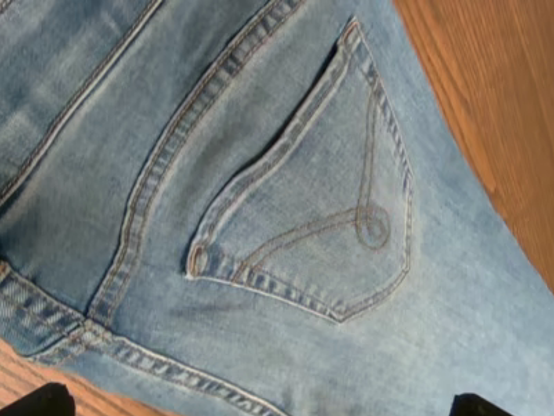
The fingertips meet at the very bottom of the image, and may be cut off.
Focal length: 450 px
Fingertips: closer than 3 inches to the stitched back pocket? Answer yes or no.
No.

